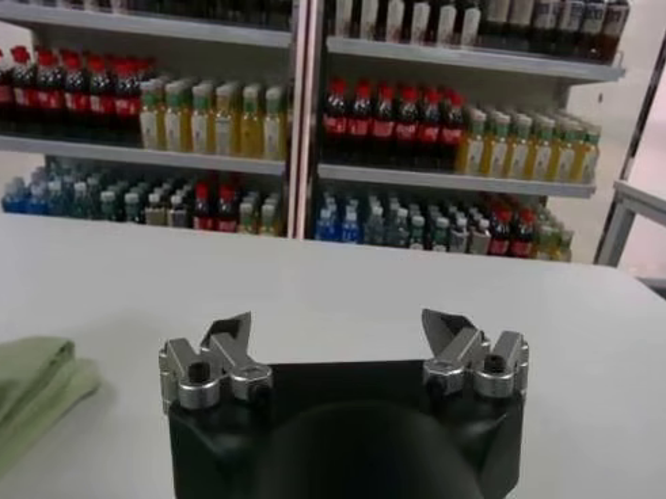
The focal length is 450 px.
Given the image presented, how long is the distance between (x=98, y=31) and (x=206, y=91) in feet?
1.76

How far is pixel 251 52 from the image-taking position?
62.14 inches

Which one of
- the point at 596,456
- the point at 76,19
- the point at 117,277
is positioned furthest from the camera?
the point at 76,19

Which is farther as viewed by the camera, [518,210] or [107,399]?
[518,210]

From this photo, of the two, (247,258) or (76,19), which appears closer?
(247,258)

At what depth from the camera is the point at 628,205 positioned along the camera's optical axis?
1196 millimetres

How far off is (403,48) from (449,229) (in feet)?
1.85

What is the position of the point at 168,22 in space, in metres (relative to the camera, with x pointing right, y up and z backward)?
(-0.451, 0.624, -1.252)

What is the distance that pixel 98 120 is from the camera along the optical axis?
53.66 inches

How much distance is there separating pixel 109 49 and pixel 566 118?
1545 mm

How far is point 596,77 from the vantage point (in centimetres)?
132.6

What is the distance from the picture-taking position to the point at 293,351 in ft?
1.22

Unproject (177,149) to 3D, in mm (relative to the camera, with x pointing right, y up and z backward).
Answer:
(-472, 302, -1382)

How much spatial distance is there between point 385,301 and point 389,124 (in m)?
1.00

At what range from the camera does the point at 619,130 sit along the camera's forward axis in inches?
53.63

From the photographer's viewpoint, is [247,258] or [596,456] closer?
[596,456]

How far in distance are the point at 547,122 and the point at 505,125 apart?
13.5cm

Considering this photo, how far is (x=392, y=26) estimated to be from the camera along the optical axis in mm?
1294

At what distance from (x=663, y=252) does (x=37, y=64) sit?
2672 mm

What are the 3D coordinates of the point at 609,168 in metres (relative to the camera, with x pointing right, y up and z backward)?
(0.906, 0.264, -1.436)

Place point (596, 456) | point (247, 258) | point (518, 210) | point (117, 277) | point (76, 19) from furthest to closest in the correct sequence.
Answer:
point (518, 210) → point (76, 19) → point (247, 258) → point (117, 277) → point (596, 456)

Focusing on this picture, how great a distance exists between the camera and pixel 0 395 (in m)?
0.29

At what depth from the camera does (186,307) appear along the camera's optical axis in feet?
1.39
